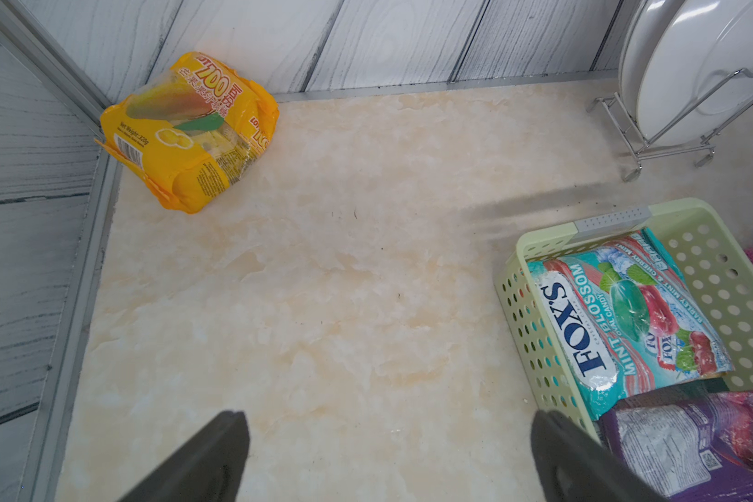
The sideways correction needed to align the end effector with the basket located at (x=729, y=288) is 328mm to the right.
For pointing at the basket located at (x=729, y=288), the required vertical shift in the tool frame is down.
